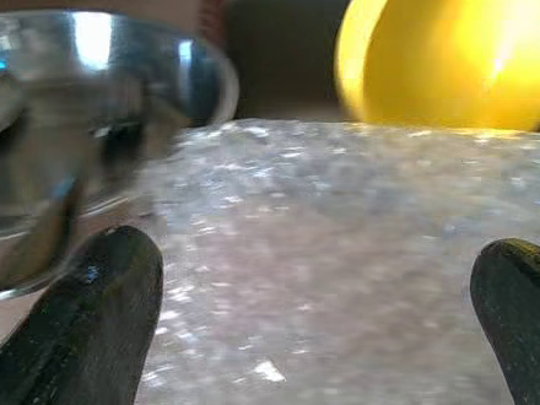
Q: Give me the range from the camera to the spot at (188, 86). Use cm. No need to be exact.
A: 22
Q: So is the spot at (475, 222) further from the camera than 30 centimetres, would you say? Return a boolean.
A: False
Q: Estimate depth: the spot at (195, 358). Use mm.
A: 111
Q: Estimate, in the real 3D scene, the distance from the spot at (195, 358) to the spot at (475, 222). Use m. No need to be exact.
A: 0.08
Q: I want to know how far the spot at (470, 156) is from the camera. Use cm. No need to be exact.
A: 15
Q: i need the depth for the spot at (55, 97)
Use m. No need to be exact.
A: 0.23
